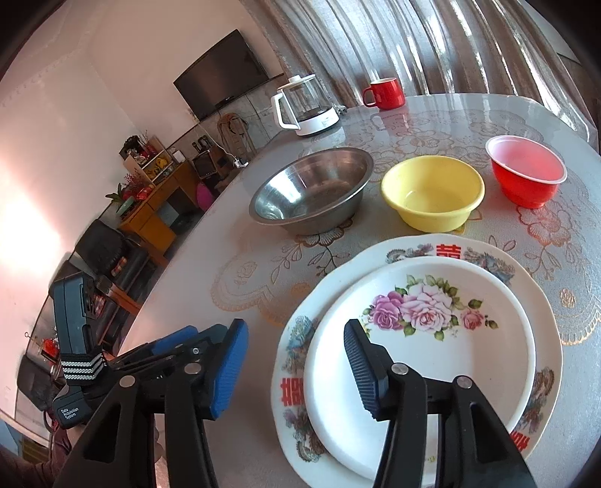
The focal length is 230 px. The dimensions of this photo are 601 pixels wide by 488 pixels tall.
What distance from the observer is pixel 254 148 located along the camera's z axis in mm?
2121

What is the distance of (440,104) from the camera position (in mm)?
416

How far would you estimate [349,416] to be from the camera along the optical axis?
4.76 inches

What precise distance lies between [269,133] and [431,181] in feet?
7.045

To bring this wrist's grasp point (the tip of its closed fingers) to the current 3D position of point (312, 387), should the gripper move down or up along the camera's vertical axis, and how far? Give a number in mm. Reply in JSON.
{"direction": "down", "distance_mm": 43}

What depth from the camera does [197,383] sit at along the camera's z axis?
0.230 ft

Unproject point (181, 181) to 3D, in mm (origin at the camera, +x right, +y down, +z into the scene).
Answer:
(-1442, -1018, 2544)

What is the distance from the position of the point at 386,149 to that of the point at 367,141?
6.8 centimetres

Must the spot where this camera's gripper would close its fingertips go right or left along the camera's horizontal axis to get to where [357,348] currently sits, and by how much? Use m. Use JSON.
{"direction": "right", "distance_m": 0.026}

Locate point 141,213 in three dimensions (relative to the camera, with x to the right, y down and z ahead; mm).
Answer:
(-1740, -560, 2161)

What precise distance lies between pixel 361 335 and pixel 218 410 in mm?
69

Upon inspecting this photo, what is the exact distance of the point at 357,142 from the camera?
0.429 m

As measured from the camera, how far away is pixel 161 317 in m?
0.335

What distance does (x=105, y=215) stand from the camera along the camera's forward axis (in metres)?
2.081

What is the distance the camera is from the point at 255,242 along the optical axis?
0.343 meters

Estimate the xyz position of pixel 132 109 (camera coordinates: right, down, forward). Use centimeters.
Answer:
(-219.7, -206.5, 200.5)

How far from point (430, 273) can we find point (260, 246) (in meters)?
0.237

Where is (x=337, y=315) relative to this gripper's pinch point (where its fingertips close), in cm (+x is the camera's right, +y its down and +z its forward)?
(2.9, 0.1, 3.1)

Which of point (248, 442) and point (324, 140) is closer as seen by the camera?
point (248, 442)

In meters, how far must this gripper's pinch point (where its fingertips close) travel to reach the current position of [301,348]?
0.037

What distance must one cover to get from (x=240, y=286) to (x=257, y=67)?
2.053 meters

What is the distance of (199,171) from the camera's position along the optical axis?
2.475 metres

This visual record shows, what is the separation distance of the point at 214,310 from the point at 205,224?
26.8 centimetres

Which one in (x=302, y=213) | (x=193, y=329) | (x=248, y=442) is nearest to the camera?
(x=248, y=442)

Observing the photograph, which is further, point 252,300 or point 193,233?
point 193,233

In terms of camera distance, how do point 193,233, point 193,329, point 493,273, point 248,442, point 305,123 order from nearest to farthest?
point 493,273 → point 248,442 → point 193,329 → point 193,233 → point 305,123
